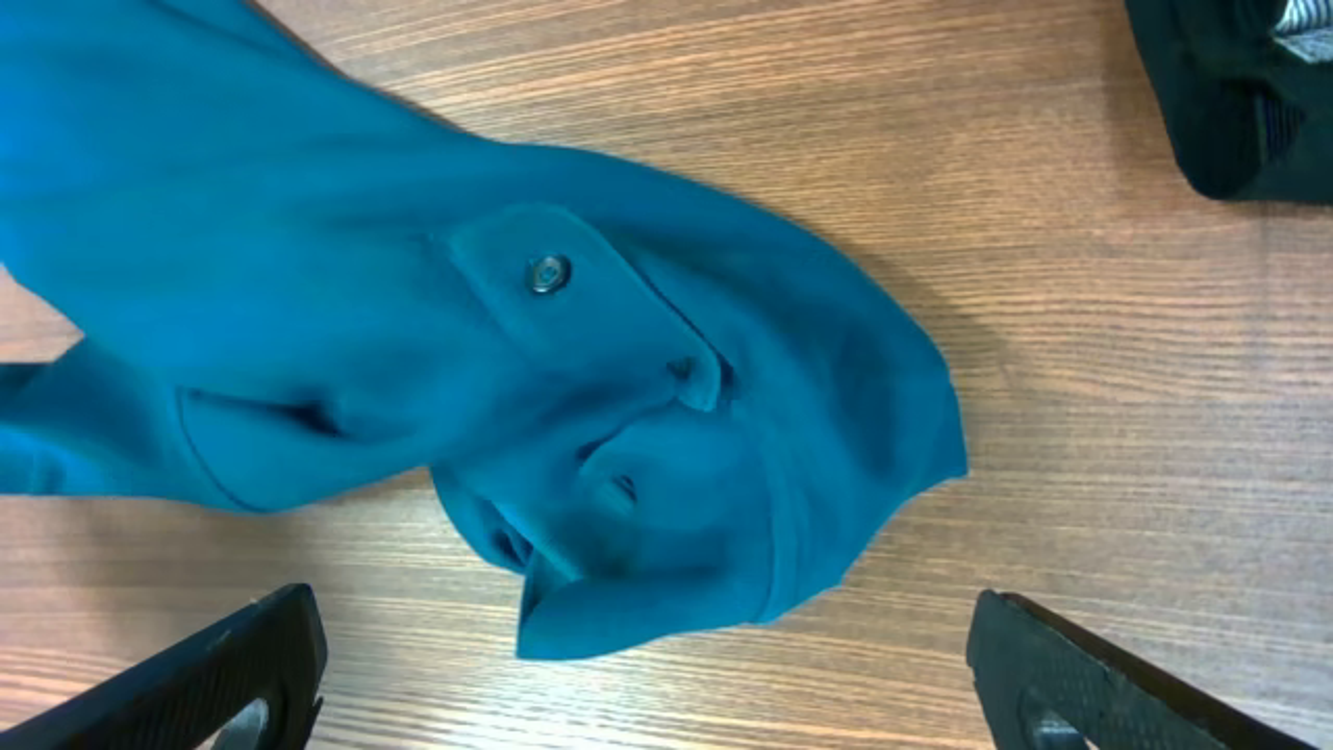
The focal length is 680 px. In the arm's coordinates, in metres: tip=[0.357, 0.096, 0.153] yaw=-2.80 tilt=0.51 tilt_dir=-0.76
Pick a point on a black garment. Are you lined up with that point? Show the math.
Black garment: pixel (1242, 90)
Spot straight below the gripper: (748, 506)
Gap right in the image ≈ 0.136 m
Gap up in the image ≈ 0.119 m
Image right, in the arm's axes = (cos(yaw), sin(yaw)) = (cos(-2.80), sin(-2.80)) = (-0.942, -0.335)
Image up, in the arm's axes = (-sin(yaw), cos(yaw)) = (0.335, -0.942)
Move = gap right × image right + gap up × image up = 0.136 × (-0.942, -0.335) + 0.119 × (0.335, -0.942) = (-0.088, -0.158) m
Goal = tip + move = (0.357, 0.096) + (-0.088, -0.158) = (0.269, -0.062) m
Length of the move = √((-0.088)² + (-0.158)²) = 0.181 m
Lined up (within 0.02 m)? 0.181 ≥ 0.02, so no
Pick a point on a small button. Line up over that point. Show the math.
Small button: pixel (548, 271)
Spot straight below the gripper: (748, 506)
Gap right in the image ≈ -0.047 m
Gap up in the image ≈ 0.063 m
Image right, in the arm's axes = (cos(yaw), sin(yaw)) = (cos(-2.80), sin(-2.80)) = (-0.942, -0.335)
Image up, in the arm's axes = (-sin(yaw), cos(yaw)) = (0.335, -0.942)
Move = gap right × image right + gap up × image up = -0.047 × (-0.942, -0.335) + 0.063 × (0.335, -0.942) = (0.065, -0.044) m
Goal = tip + move = (0.357, 0.096) + (0.065, -0.044) = (0.422, 0.052) m
Length of the move = √(0.065² + (-0.044)²) = 0.078 m
Lined up before moving (within 0.02 m)? 0.078 ≥ 0.02, so no
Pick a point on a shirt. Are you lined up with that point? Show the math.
Shirt: pixel (378, 294)
Spot straight below the gripper: (748, 506)
Gap right in the image ≈ -0.103 m
Gap up in the image ≈ 0.060 m
Image right, in the arm's axes = (cos(yaw), sin(yaw)) = (cos(-2.80), sin(-2.80)) = (-0.942, -0.335)
Image up, in the arm's axes = (-sin(yaw), cos(yaw)) = (0.335, -0.942)
Move = gap right × image right + gap up × image up = -0.103 × (-0.942, -0.335) + 0.060 × (0.335, -0.942) = (0.117, -0.022) m
Goal = tip + move = (0.357, 0.096) + (0.117, -0.022) = (0.474, 0.074) m
Length of the move = √(0.117² + (-0.022)²) = 0.119 m
Lined up (within 0.02 m)? 0.119 ≥ 0.02, so no
